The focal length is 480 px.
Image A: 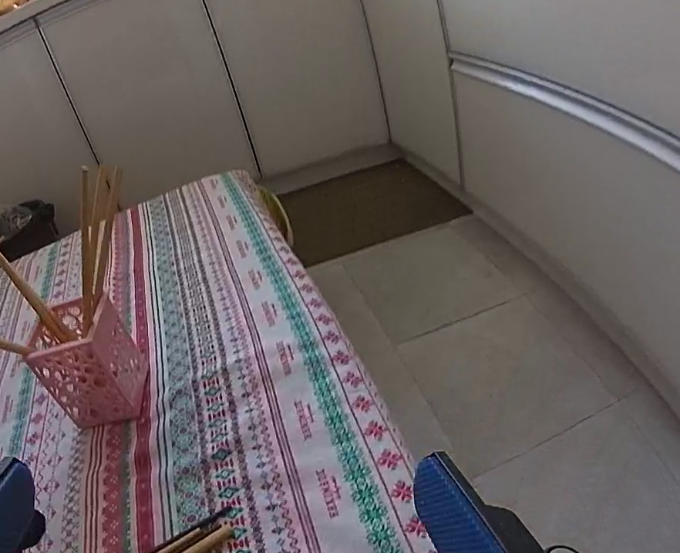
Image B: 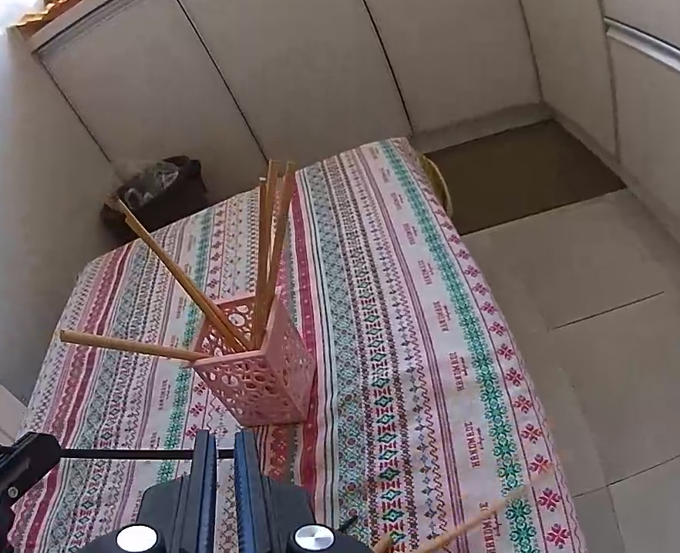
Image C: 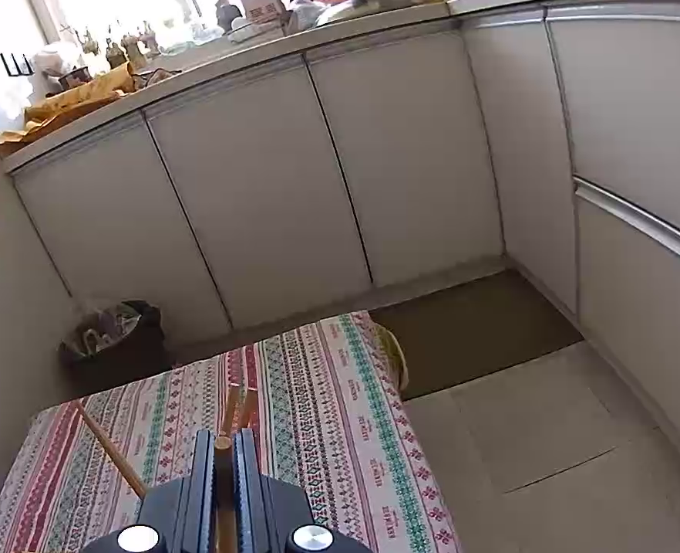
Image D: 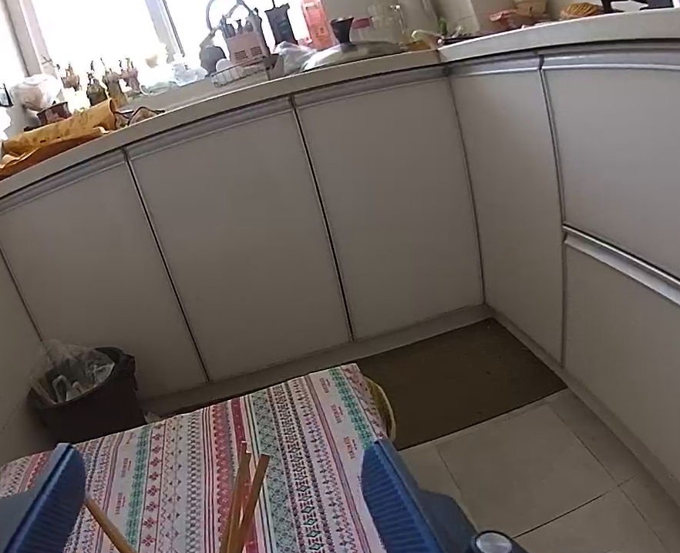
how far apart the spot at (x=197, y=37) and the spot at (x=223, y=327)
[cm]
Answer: 106
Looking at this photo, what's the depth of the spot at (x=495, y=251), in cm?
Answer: 117
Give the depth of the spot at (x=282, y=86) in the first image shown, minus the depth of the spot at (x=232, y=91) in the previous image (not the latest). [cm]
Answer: 16
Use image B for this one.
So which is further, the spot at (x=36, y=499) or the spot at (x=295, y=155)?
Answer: spot at (x=295, y=155)
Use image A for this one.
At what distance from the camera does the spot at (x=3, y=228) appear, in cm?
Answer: 98
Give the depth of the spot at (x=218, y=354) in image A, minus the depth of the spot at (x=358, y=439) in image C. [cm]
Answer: -10
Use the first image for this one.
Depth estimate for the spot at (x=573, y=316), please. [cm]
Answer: 82
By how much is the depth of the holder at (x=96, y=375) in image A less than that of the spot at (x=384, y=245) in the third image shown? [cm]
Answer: 90
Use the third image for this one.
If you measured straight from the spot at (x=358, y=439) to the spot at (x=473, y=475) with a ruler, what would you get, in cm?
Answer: 38
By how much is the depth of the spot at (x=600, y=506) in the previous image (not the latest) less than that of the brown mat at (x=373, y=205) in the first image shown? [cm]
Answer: 59
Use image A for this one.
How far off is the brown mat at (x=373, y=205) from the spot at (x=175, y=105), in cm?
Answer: 57
